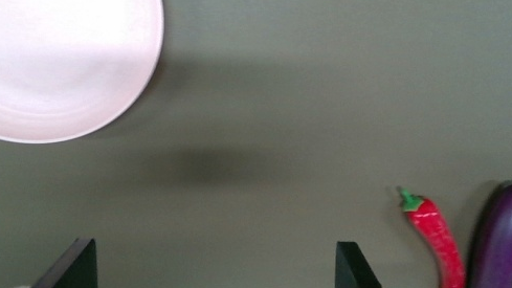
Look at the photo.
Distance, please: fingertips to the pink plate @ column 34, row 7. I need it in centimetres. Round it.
25
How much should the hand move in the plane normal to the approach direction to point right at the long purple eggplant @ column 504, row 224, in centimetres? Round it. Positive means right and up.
(+27, -9)
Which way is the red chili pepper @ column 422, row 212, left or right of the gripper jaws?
right
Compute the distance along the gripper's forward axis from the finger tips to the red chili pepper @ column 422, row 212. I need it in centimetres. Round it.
23
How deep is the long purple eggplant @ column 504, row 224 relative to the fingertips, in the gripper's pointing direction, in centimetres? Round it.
23
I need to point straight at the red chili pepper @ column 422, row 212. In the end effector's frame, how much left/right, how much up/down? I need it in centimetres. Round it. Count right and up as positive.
(+19, -7)
